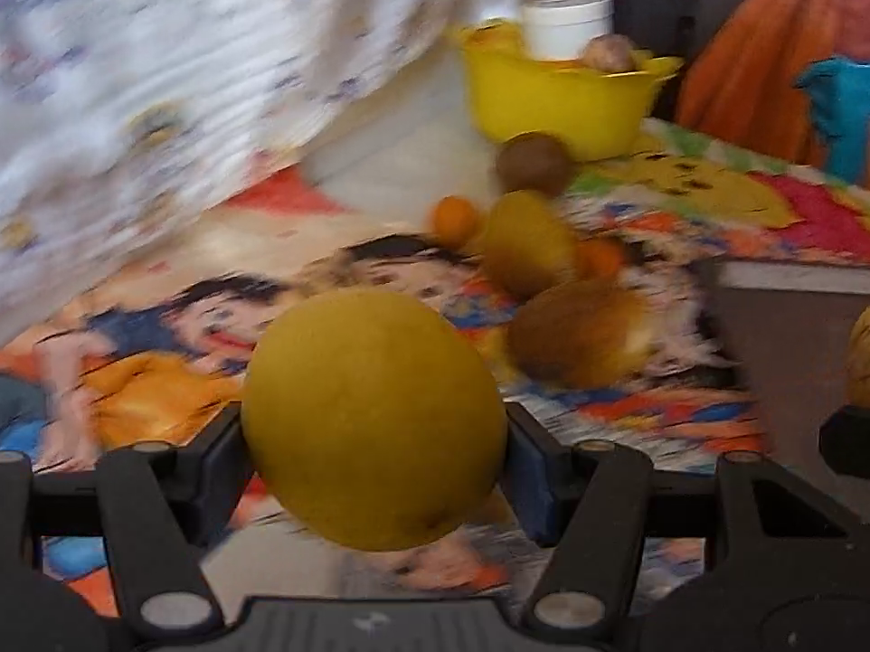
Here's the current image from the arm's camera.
**Would the round yellow fruit at [374, 423] make it through a 1.2 inches-wide passage? Yes or no?**
no

**which one is more distant the brownish-yellow fruit at [585, 334] or the yellow bowl at [595, 113]
Answer in a sentence.**
Seen from the camera, of the brownish-yellow fruit at [585, 334] and the yellow bowl at [595, 113] the further one is the yellow bowl.

**Check whether the width of the brownish-yellow fruit at [585, 334] is under 1 inch. Yes or no?**
no

